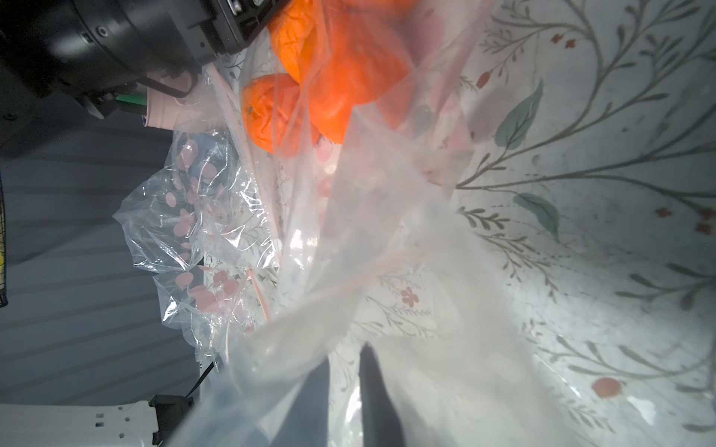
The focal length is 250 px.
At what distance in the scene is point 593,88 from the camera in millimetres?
111

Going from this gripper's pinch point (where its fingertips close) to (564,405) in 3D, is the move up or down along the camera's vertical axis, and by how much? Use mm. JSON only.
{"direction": "down", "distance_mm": 34}

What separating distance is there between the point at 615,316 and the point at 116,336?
2.488ft

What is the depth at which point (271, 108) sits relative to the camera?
0.191m

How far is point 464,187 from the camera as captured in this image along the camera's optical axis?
15.3cm

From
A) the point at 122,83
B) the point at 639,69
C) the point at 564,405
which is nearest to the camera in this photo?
the point at 639,69

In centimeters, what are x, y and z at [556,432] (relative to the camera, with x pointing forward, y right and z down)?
(12.5, 10.5, 9.9)

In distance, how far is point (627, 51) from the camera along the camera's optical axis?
4.08 inches

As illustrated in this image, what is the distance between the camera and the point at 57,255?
460mm

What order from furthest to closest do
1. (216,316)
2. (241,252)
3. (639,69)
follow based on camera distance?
(216,316), (241,252), (639,69)

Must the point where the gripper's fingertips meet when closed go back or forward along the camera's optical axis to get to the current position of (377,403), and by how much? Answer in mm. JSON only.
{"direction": "back", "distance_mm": 29}

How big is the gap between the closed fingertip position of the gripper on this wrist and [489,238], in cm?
10.3

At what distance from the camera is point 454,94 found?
0.508ft

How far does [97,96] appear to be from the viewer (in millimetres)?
211

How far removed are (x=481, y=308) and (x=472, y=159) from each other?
83 millimetres

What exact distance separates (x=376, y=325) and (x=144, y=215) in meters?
0.390

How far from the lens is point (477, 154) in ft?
0.483

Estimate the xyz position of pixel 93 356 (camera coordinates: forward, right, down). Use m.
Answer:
(0.506, -0.514, 0.259)

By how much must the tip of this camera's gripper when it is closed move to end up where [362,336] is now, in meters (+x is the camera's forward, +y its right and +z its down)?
(0.125, 0.013, 0.046)

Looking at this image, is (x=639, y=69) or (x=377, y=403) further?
(x=639, y=69)

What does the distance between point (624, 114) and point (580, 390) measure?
117 mm

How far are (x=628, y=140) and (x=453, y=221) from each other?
80 mm

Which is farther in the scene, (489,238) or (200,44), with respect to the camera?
(200,44)

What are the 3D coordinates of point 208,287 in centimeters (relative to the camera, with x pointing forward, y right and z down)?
(40.0, -22.2, 10.2)

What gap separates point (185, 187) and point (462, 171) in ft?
1.369

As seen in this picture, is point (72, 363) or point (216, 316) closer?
point (216, 316)

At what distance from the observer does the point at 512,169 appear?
0.442 feet
